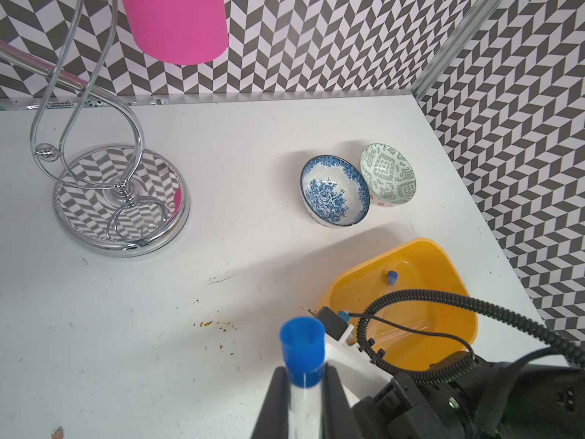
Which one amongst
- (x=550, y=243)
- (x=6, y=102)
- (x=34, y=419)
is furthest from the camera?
(x=550, y=243)

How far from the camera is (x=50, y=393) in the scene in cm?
23.7

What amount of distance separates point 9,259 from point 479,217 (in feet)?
2.700

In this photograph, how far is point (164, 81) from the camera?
0.409 meters

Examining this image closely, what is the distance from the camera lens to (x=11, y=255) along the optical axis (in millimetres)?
271

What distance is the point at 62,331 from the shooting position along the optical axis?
25.9cm

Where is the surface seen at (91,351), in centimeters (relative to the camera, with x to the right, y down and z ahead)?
(-22.2, 13.6, 26.1)

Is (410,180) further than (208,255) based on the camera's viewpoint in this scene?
Yes

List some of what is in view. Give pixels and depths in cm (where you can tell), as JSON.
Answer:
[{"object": "yellow tray", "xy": [445, 274], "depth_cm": 40.7}, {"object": "blue cap", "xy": [302, 348], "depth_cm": 7.7}, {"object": "chrome glass rack", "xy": [120, 197]}]

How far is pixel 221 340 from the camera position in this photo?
12.05 inches

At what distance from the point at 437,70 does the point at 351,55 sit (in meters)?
0.281

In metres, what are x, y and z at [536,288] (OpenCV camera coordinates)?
(0.558, 0.148, 0.566)

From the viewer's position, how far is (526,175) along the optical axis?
1.825 ft

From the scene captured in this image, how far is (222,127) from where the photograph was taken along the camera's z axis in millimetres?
436

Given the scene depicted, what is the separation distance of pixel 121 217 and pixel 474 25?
0.793 metres

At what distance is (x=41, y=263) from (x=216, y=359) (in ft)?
0.751

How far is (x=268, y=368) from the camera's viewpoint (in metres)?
0.311

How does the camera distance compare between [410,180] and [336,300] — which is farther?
[410,180]
